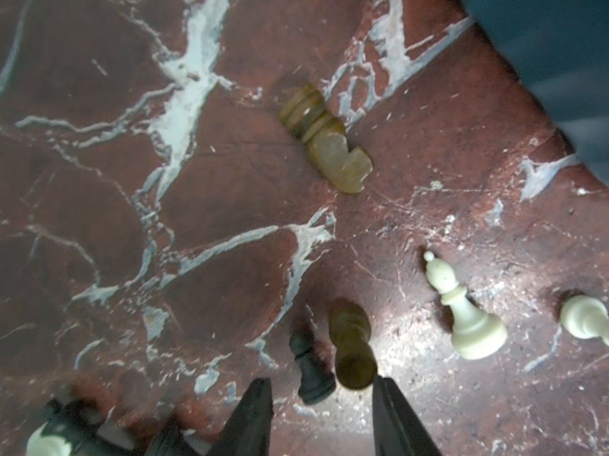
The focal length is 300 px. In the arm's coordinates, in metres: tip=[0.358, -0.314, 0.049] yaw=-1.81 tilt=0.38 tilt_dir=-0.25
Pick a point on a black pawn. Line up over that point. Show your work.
Black pawn: pixel (317, 379)
Where the gripper would land: (321, 340)
Gap right in the image ≈ -0.002 m
Gap up in the image ≈ -0.010 m
Image right, in the arm's axes = (cos(yaw), sin(yaw)) = (cos(-1.81), sin(-1.81)) = (-0.237, -0.972)
Image up, in the arm's axes = (-sin(yaw), cos(yaw)) = (0.972, -0.237)
Move = gap right · image right + gap up · image up = -0.002 · (-0.237, -0.972) + (-0.010) · (0.972, -0.237) = (-0.009, 0.004) m
Goal = tip + move = (0.358, -0.314) + (-0.009, 0.004) = (0.349, -0.310) m
Length of the move = √((-0.009)² + 0.004²) = 0.010 m
Lined up already (within 0.02 m)? 0.010 < 0.02, so yes
